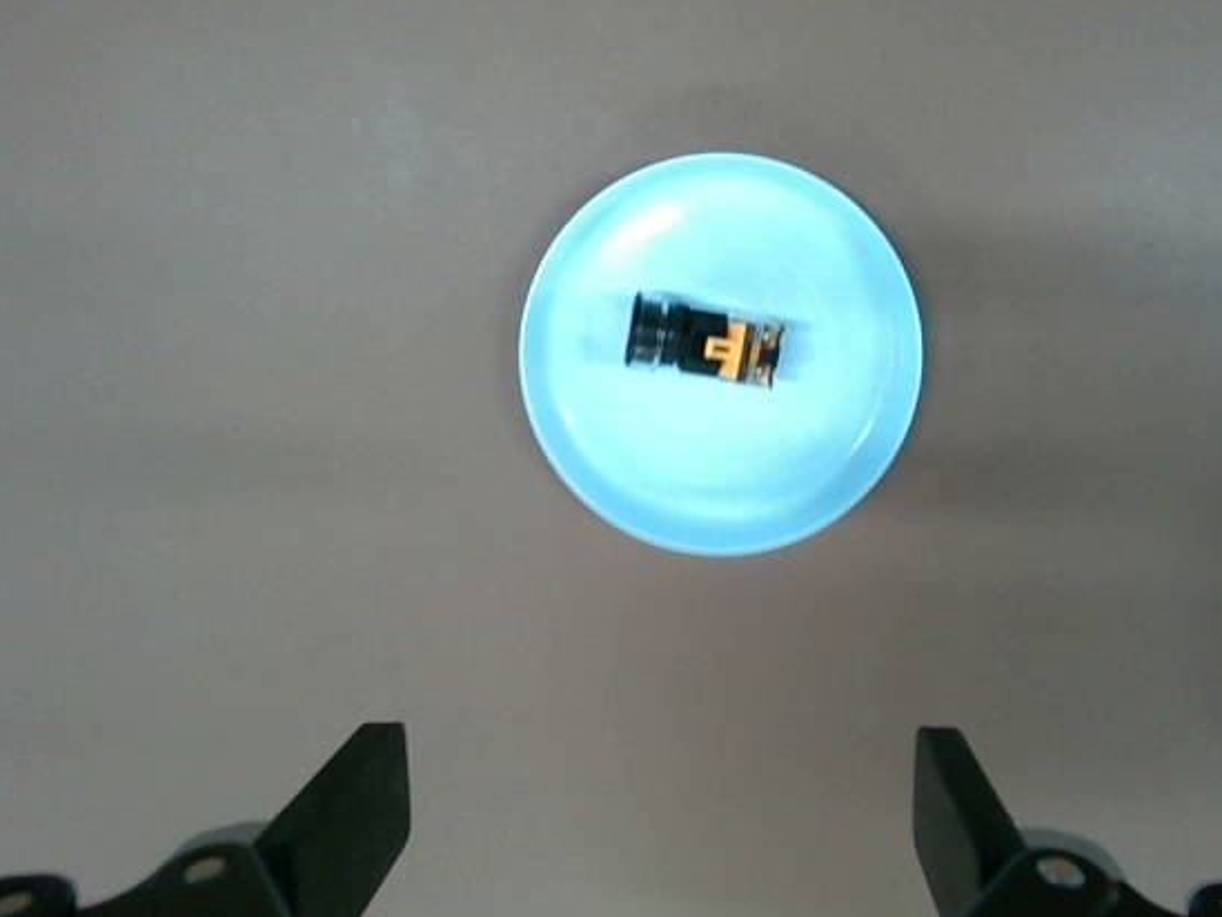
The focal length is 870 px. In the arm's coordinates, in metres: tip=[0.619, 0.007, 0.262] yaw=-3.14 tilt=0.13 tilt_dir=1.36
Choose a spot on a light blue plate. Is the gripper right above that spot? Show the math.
Light blue plate: at (704, 466)
Spot straight below the gripper: (709, 456)
Offset right in the picture ~ -0.003 m
Offset up in the picture ~ -0.004 m
Picture right, in the arm's axes = (cos(yaw), sin(yaw)) = (cos(-3.14), sin(-3.14)) = (-1.000, -0.002)
Picture up, in the arm's axes = (-sin(yaw), cos(yaw)) = (0.002, -1.000)
Move = offset right * picture right + offset up * picture up = -0.003 * (-1.000, -0.002) + (-0.004) * (0.002, -1.000) = (0.003, 0.004) m
New position = tip + move = (0.619, 0.007) + (0.003, 0.004) = (0.622, 0.011) m
Distance to move = sqrt(0.003**2 + 0.004**2) = 0.005 m
Lined up (within 0.02 m)? 0.005 < 0.02, so yes
